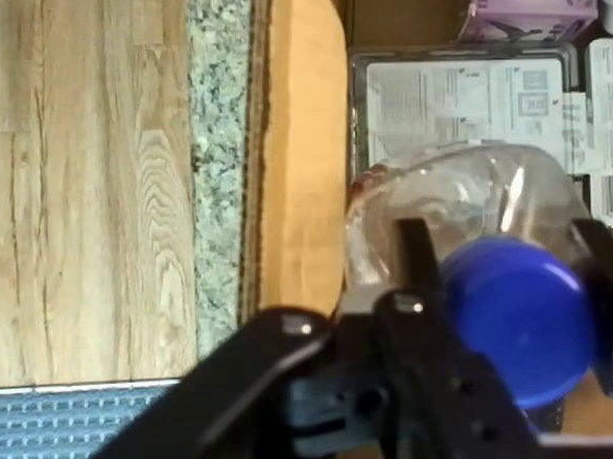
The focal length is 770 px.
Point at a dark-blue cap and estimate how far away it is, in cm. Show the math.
Position in the image: (521, 313)
Edges: (465, 245), (580, 378)
Size in the image = √((580 − 465)² + (378 − 245)²) = 176 px
Physical size ≈ 3.4 cm
Distance = focal length × physical size / size in the image = 770 × 3.4 / 176 = 14.9 cm
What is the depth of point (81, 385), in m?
1.289
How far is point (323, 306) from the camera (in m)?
0.220
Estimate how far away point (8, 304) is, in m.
1.300
